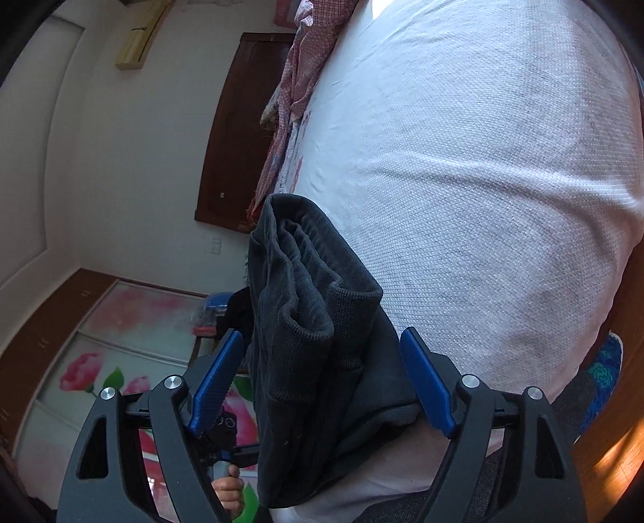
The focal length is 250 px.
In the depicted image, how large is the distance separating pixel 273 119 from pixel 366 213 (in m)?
1.54

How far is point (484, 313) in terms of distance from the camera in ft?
0.23

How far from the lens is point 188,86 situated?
4.706 ft

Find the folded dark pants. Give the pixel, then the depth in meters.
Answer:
[306,342], 0.089 meters

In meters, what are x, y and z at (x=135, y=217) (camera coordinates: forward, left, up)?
(1.816, 1.745, 0.495)

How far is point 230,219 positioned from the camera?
1.97 m

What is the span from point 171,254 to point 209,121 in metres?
1.28

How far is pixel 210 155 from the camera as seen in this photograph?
1.74 m

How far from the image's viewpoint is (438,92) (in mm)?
96

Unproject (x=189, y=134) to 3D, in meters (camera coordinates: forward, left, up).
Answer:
(1.637, 1.103, 1.132)

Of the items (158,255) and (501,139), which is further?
(158,255)

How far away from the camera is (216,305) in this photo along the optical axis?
4.828 feet

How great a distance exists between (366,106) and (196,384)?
0.24 meters

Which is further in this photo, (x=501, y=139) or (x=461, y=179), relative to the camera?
(x=461, y=179)

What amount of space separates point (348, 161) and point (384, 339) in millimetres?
168

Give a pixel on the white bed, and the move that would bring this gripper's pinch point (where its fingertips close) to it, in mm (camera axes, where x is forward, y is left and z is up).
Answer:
[503,181], offset (-64, -62, 67)

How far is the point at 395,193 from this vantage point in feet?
0.44

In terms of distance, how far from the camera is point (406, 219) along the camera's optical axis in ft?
0.40

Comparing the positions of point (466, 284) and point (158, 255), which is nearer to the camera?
point (466, 284)
